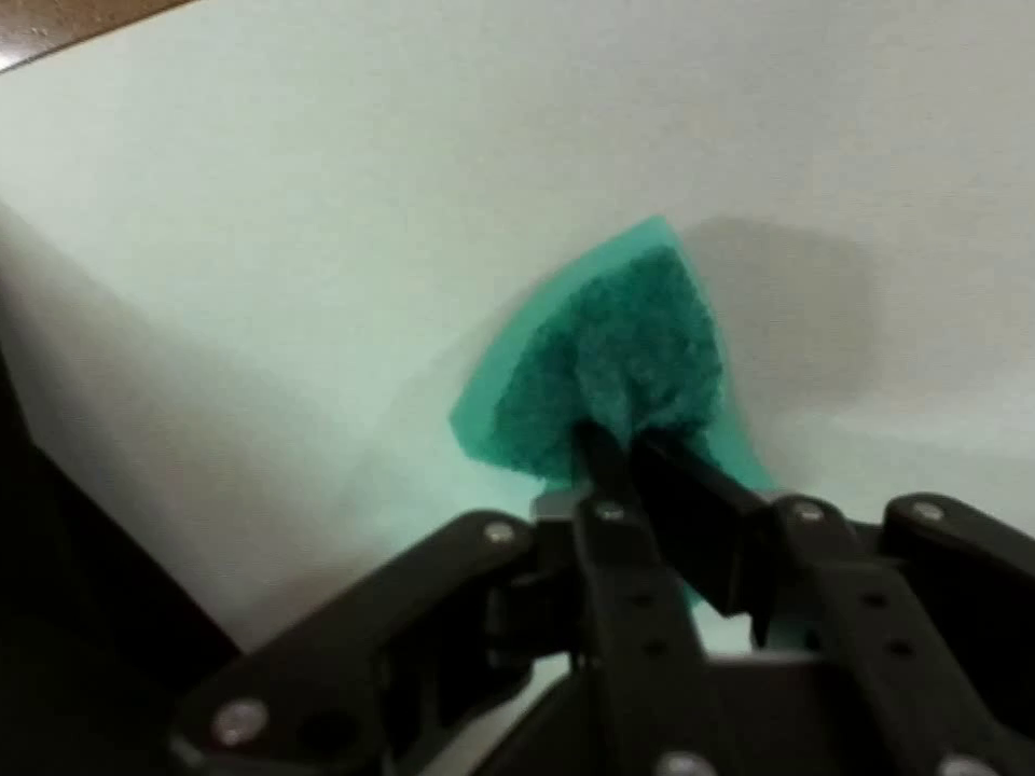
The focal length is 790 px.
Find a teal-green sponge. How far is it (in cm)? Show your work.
Pixel: (649, 334)
Endpoints: (458, 444), (724, 349)
Span in pixels = √((724 - 458)² + (444 - 349)²) = 282 px
Actual span ≈ 6.1 cm
Depth = focal length · actual span / span in pixels = 790 · 6.1 / 282 = 17.1 cm
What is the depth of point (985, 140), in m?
0.155
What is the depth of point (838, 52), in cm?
15.4
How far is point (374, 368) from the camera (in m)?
0.186
